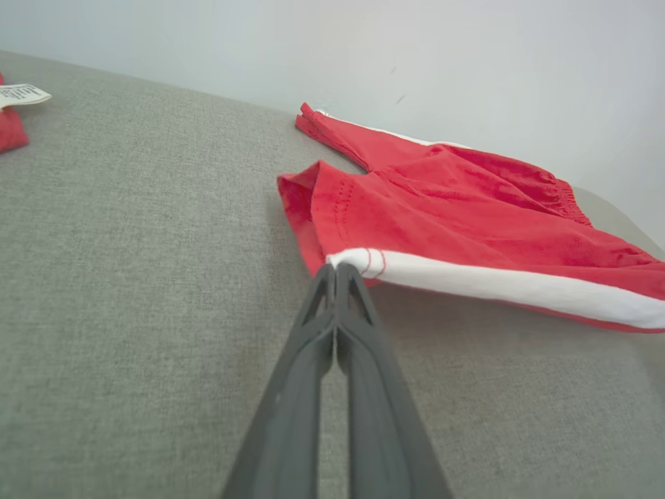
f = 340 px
What's the as-the-crow-flies distance from the surface at 316,100 to the surface at 438,385 in inches? No need to be exact. Leave out the unit.
17

Where in the image do you see any garment, and how far from the camera (in inches)?
477,222, 11 inches

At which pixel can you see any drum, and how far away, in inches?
No drum visible

